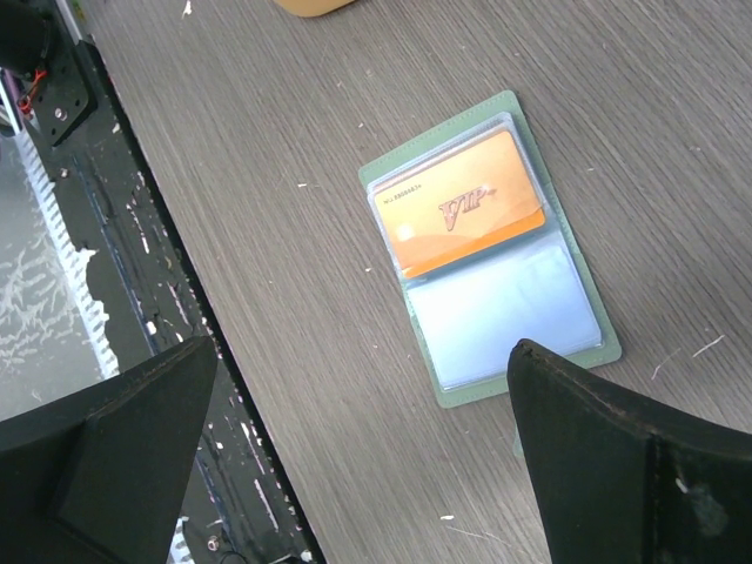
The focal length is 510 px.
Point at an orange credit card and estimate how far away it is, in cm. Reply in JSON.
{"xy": [458, 206], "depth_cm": 28.2}
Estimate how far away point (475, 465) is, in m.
0.295
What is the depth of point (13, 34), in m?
0.435
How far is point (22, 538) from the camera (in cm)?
6.8
